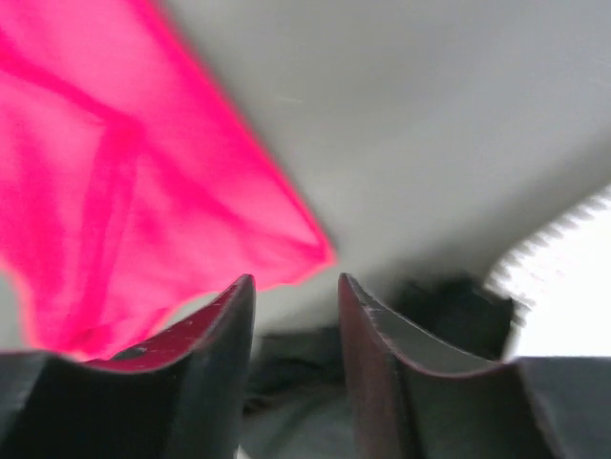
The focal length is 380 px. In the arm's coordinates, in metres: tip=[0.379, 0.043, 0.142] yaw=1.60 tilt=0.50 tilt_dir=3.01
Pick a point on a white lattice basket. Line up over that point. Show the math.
White lattice basket: pixel (563, 259)
Spot straight below the gripper: (282, 195)
Error right in the picture ≈ 0.186 m
Error up in the picture ≈ -0.031 m
Picture right, in the arm's axes = (cos(yaw), sin(yaw)) = (cos(1.60), sin(1.60)) = (-0.029, 1.000)
Picture up, in the arm's axes = (-sin(yaw), cos(yaw)) = (-1.000, -0.029)
Move = error right × picture right + error up × picture up = 0.186 × (-0.029, 1.000) + (-0.031) × (-1.000, -0.029) = (0.026, 0.187) m
New position = tip + move = (0.379, 0.043) + (0.026, 0.187) = (0.405, 0.230) m
Length of the move = √(0.026² + 0.187²) = 0.189 m
Lined up before moving (within 0.02 m)? 0.189 ≥ 0.02, so no
